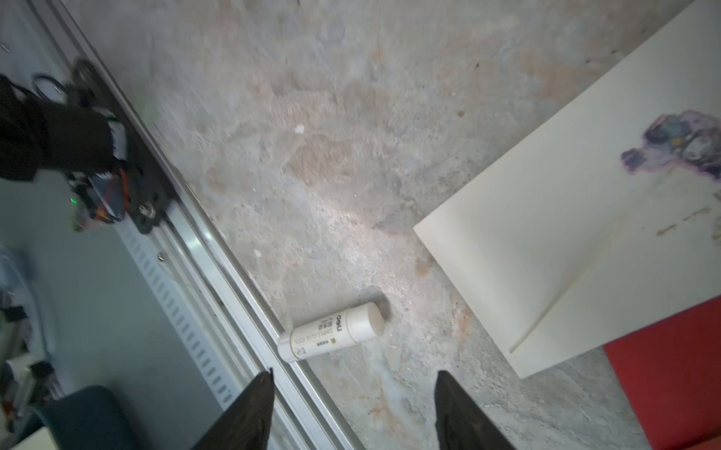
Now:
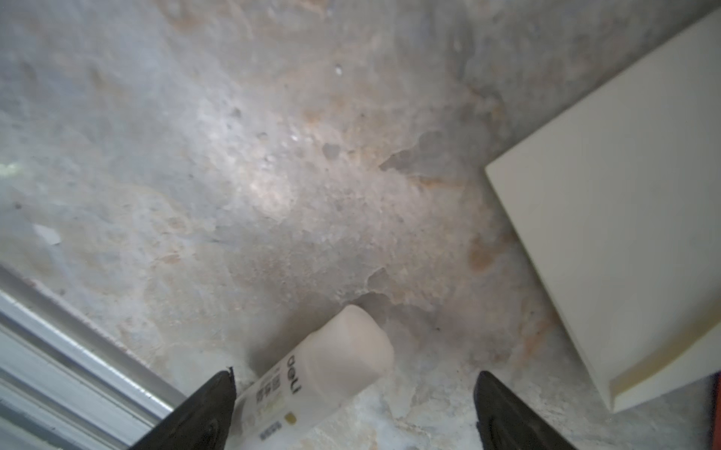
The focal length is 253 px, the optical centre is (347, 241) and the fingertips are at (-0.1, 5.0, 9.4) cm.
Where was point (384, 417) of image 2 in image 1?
[386, 369]
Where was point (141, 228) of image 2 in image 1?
[286, 251]
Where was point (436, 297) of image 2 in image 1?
[403, 289]
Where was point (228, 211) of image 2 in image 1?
[316, 245]
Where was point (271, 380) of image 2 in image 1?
[327, 322]
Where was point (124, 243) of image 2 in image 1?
[280, 258]
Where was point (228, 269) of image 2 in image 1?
[314, 270]
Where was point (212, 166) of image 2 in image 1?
[313, 228]
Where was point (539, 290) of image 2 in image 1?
[457, 289]
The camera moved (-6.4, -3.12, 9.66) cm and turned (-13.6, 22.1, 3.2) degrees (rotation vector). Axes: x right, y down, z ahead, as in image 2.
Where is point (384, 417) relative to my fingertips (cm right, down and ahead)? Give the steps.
In image 1: (386, 369)
Lens distortion: small
Corrected for the turn = (386, 369) rotated by (13.6, -22.1, -3.2) degrees = (293, 301)
Shift in y = 301 − 417 = -116 px
Pixels from centre = 301 − 241 = 60 px
Depth = (focal length × move down − pixels from centre × move ahead) / shift = (253 × (-3.12) − 60 × 9.66) / (-116) = (-789.36 − 579.6) / (-116) = -1368.96 / (-116) = 11.8 cm
Right of the camera ≈ 1.7 cm
Down from the camera ≈ 7.6 cm
Offset = (right, down, depth) − fingertips = (1.7, 7.6, 11.8) − (-0.1, 5.0, 9.4) = (1.8, 2.6, 2.4) cm
Between the fingers? no
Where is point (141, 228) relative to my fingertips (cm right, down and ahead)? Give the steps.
In image 1: (286, 251)
Lens distortion: small, but non-square pixels can throw off triangulation
Estimated depth ≈ 8.6 cm
Right of the camera = (x − centre x) × depth / focal length = (141 − 347) × 8.6 / 253 = -7.0 cm
Down from the camera = (y − centre y) × depth / focal length = (228 − 241) × 8.6 / 253 = -0.4 cm
Offset = (right, down, depth) − fingertips = (-7.0, -0.4, 8.6) − (-0.1, 5.0, 9.4) = (-6.9, -5.4, -0.8) cm
Between the fingers? no
